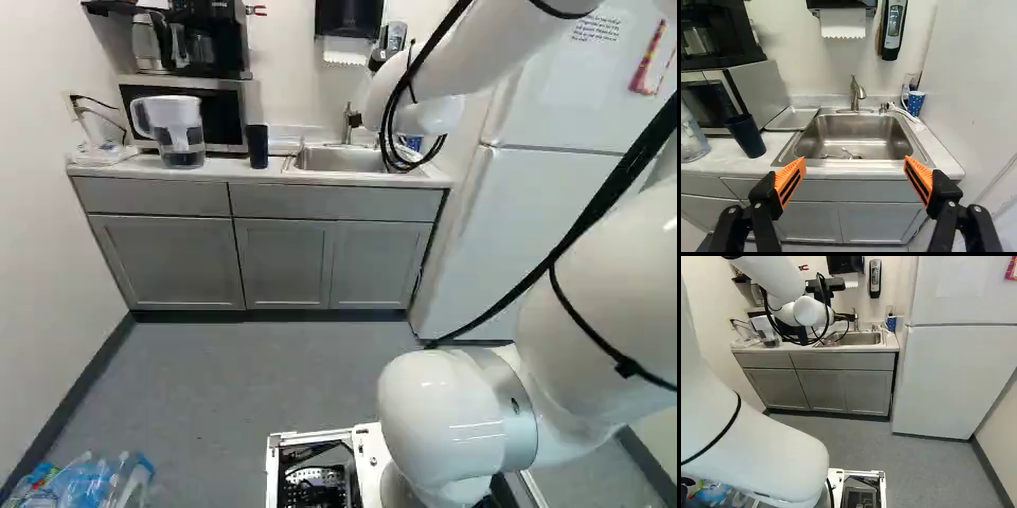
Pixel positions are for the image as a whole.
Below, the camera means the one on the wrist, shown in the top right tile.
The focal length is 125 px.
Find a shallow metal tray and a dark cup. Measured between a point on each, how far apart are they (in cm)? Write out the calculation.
Shallow metal tray: pixel (791, 118), depth ≈ 79.6 cm
Dark cup: pixel (746, 137), depth ≈ 45.6 cm
Gap across the image ≈ 10.6 cm
Depth gap = 79.6 - 45.6 = 34.0 cm
Straight-line distance = √(gap across the image² + depth gap²) = √(10.6² + 34.0²) = 35.6 cm
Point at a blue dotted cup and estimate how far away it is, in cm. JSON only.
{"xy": [916, 103], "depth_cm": 74.3}
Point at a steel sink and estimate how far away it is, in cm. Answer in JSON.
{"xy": [860, 139], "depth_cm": 90.2}
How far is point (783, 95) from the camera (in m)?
0.842
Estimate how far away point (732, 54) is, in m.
0.538
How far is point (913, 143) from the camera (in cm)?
57.5
